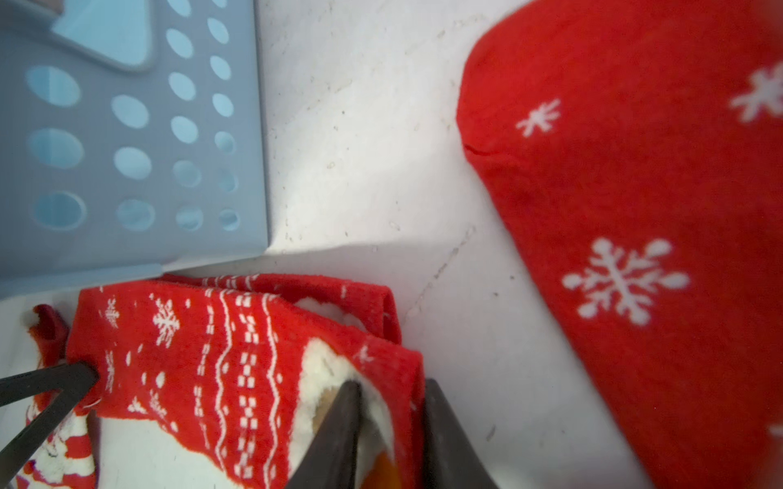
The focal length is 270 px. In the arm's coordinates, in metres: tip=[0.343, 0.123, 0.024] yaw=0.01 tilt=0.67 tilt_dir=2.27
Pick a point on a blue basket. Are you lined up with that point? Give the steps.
Blue basket: at (134, 192)
Going straight down, the gripper lands at: (387, 396)
Error right in the image: about -0.061 m
Error up in the image: about 0.063 m
Image right, in the arm's axes = (cos(yaw), sin(yaw)) = (cos(0.01), sin(0.01)) = (1.000, 0.010)
Image up, in the arm's axes = (-sin(yaw), cos(yaw)) = (-0.010, 1.000)
Move = error right * image right + error up * image up = -0.061 * (1.000, 0.010) + 0.063 * (-0.010, 1.000) = (-0.062, 0.062) m
Target = tip + move = (0.343, 0.123) + (-0.062, 0.062) = (0.281, 0.185) m
Length of the move = sqrt((-0.062)^2 + 0.062^2) = 0.088 m
Lined up (within 0.02 m)? 0.088 >= 0.02, so no
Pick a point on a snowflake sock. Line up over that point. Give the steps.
Snowflake sock: at (621, 109)
Going straight down, the gripper lands at: (387, 396)
Error right in the image: about 0.066 m
Error up in the image: about 0.082 m
Image right, in the arm's axes = (cos(yaw), sin(yaw)) = (cos(0.01), sin(0.01)) = (1.000, 0.010)
Image up, in the arm's axes = (-sin(yaw), cos(yaw)) = (-0.010, 1.000)
Move = error right * image right + error up * image up = 0.066 * (1.000, 0.010) + 0.082 * (-0.010, 1.000) = (0.065, 0.083) m
Target = tip + move = (0.343, 0.123) + (0.065, 0.083) = (0.408, 0.206) m
Length of the move = sqrt(0.065^2 + 0.083^2) = 0.105 m
Lined up before the move (within 0.02 m)? 0.105 >= 0.02, so no
